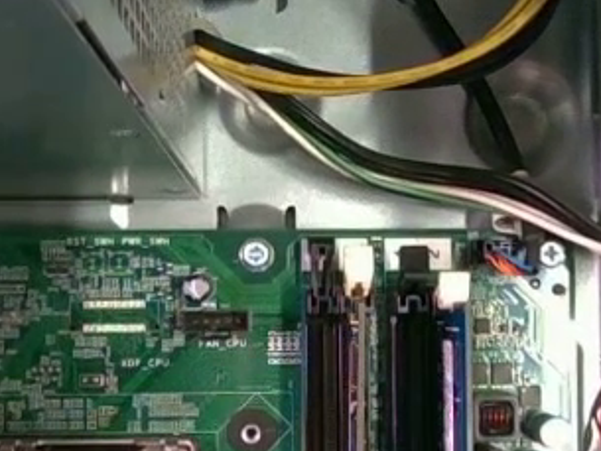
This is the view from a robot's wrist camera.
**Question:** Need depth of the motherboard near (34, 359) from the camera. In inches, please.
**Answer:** 7.4 inches

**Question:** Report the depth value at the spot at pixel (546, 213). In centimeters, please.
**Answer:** 18.6 centimeters

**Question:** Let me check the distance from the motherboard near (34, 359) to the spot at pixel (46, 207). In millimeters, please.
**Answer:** 38 millimeters

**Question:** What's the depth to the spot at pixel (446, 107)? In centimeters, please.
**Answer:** 20.7 centimeters

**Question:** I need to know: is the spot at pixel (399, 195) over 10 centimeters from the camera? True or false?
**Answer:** true

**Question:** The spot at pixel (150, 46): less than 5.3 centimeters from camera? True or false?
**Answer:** false

